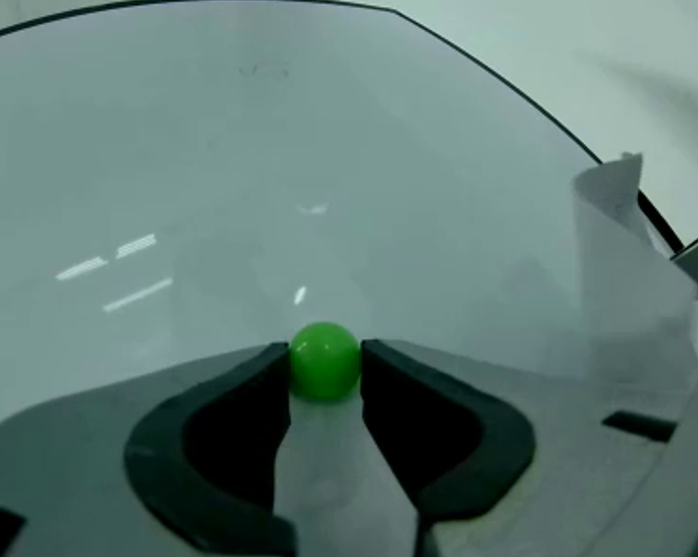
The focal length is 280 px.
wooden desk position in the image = Wooden desk not found.
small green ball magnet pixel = <323, 362>
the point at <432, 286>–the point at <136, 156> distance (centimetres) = 18
